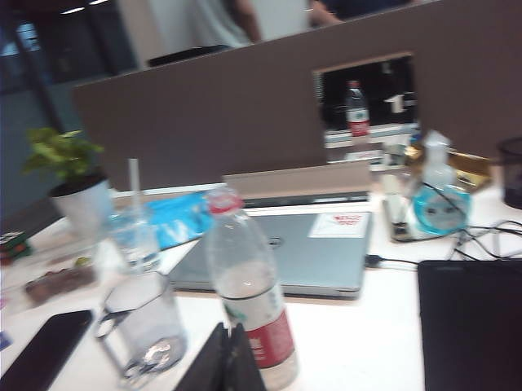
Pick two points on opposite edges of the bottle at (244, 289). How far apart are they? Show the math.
Physical size ≈ 5.9 cm
Edge pixels: (220, 296), (278, 280)
Size in the image = sqrt((278 - 220)^2 + (296 - 280)^2) = 60 px
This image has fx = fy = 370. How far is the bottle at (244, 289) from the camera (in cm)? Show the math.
Depth = focal length * physical size / size in the image = 370 * 5.9 / 60 = 36.4 cm
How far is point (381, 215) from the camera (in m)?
0.693
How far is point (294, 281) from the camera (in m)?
0.532
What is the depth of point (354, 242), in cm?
59.1
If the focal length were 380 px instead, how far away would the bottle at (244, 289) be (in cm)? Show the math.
Depth = focal length * physical size / size in the image = 380 * 5.9 / 60 = 37.4 cm
